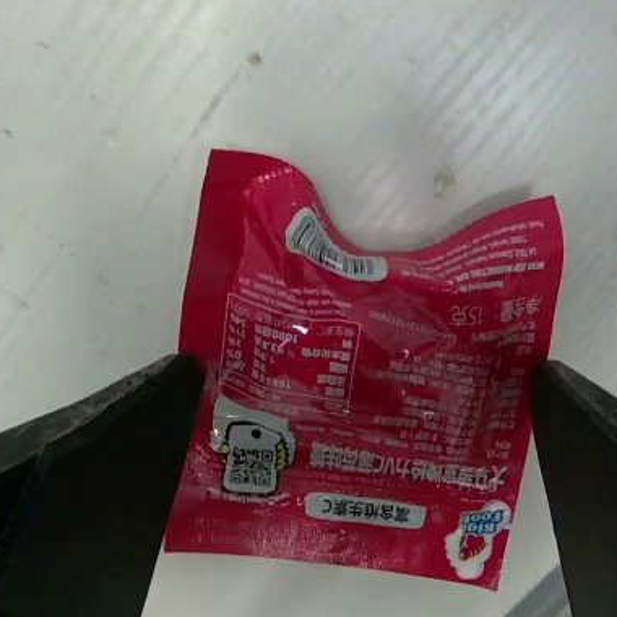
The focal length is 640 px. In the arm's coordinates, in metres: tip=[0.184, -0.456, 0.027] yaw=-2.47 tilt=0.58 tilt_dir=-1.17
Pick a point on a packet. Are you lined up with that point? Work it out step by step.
Packet: at (364, 421)
Going straight down, the gripper lands at: (359, 373)
Offset right in the image ≈ 0.001 m
Offset up in the image ≈ -0.011 m
Image right, in the arm's axes = (cos(yaw), sin(yaw)) = (cos(-2.47), sin(-2.47)) = (-0.783, -0.622)
Image up, in the arm's axes = (-sin(yaw), cos(yaw)) = (0.622, -0.783)
Move = offset right × image right + offset up × image up = 0.001 × (-0.783, -0.622) + (-0.011) × (0.622, -0.783) = (-0.008, 0.008) m
New position = tip + move = (0.184, -0.456) + (-0.008, 0.008) = (0.176, -0.448) m
Distance to move = √((-0.008)² + 0.008²) = 0.011 m
Lined up (within 0.02 m)? 0.011 < 0.02, so yes
